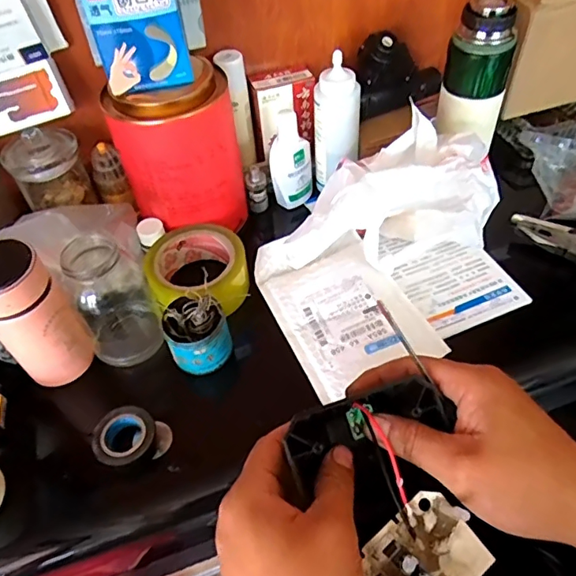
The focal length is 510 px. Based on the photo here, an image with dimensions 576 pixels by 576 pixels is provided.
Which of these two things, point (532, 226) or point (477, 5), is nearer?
point (477, 5)

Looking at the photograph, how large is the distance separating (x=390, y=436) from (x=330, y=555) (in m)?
0.078

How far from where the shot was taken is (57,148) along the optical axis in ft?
1.822

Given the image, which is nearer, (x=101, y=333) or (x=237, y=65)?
(x=101, y=333)

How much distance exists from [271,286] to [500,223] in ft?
1.223

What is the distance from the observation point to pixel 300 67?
615 millimetres

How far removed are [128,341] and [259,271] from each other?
0.155m

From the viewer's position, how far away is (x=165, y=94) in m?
0.483

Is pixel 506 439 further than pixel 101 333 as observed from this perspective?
No

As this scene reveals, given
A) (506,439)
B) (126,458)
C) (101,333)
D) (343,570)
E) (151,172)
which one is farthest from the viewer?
(151,172)

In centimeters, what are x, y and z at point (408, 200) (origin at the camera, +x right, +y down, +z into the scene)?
(10.5, -7.6, 44.6)

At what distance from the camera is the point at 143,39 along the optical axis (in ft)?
1.460

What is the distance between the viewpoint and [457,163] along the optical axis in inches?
17.86

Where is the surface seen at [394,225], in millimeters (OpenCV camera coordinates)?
(114, -67, 547)

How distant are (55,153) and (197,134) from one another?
174 millimetres

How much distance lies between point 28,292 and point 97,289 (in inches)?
2.09

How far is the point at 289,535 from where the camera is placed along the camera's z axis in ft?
0.804

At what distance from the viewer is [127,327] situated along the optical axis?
47.2 centimetres

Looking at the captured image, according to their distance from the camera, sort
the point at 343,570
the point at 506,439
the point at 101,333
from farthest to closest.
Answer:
the point at 101,333
the point at 506,439
the point at 343,570

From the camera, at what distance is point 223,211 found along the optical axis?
568 mm

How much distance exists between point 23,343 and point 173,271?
0.564 ft

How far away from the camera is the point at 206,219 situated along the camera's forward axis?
55.3cm

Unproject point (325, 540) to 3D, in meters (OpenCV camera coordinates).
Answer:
(0.018, 0.121, 0.244)
